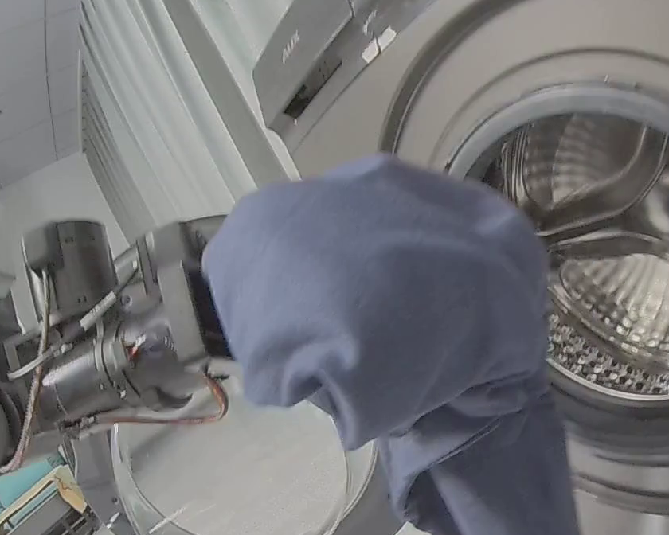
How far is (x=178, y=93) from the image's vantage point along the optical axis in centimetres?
166.6

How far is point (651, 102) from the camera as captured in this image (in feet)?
0.676

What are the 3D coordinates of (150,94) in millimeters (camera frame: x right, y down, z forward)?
(-859, -823, 1933)

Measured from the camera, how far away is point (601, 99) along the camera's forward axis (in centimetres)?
23.1

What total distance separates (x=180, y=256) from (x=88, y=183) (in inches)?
195.39

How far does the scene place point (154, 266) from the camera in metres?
0.215

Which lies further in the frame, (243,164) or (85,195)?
(85,195)

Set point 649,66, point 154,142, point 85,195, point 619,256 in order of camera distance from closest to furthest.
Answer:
point 649,66, point 619,256, point 154,142, point 85,195

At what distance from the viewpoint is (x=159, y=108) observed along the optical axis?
6.240 feet

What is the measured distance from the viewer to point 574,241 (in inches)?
22.71

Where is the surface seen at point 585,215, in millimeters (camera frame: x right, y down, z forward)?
(353, -94, 542)

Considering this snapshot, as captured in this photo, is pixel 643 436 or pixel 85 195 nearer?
pixel 643 436

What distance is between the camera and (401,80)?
35.5 cm

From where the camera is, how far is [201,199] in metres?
1.950

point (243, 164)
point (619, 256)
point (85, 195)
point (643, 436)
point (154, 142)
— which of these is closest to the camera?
point (643, 436)

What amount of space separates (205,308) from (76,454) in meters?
0.385

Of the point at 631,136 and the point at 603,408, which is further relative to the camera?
the point at 631,136

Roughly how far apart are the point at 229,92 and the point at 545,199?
124.1 centimetres

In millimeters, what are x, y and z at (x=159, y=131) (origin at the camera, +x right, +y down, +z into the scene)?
(-836, -668, 2022)

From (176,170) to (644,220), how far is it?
2010 mm

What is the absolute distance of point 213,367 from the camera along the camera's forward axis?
0.202 metres

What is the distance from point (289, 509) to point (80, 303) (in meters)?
0.353

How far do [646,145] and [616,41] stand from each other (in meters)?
0.308
